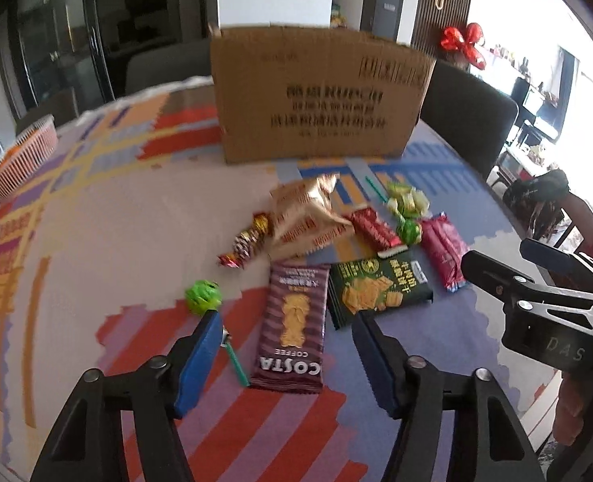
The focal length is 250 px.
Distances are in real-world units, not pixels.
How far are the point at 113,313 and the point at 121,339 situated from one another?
0.025 metres

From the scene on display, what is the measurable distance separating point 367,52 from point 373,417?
0.986 feet

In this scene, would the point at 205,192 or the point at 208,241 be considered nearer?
the point at 208,241

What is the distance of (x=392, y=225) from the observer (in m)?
0.228

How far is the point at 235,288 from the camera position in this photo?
0.180 m

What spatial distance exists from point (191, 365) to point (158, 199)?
0.215m

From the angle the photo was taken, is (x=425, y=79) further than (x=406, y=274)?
Yes

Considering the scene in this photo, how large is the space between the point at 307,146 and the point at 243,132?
74 millimetres

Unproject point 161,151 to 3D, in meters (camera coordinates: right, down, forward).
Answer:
(-0.186, -0.127, 0.291)

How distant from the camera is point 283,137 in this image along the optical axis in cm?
25.2

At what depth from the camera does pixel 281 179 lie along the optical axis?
25.8cm

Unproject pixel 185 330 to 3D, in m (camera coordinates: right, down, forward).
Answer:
(-0.079, 0.064, 0.156)

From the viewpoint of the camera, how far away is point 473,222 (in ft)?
0.803

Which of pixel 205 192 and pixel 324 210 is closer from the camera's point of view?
pixel 324 210

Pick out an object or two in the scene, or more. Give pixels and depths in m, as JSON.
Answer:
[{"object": "cardboard box", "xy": [314, 94], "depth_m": 0.213}, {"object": "Costa coffee packet", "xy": [292, 325], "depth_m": 0.157}]

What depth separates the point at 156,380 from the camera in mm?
60

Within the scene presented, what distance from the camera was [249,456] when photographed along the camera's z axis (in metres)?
0.107

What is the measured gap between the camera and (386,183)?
269 millimetres
